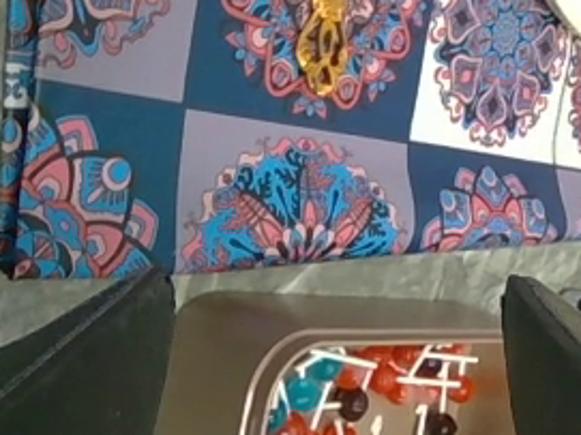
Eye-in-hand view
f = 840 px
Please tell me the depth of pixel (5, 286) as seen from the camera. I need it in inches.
Looks like 10.4 inches.
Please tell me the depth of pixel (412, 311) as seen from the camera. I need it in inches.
Looks like 13.6 inches.
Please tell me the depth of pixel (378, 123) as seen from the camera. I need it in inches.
Looks like 13.9 inches.
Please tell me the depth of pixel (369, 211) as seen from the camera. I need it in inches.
Looks like 13.6 inches.
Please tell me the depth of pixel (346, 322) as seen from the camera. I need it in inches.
Looks like 11.7 inches.
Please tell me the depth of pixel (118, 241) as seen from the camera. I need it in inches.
Looks like 10.9 inches.
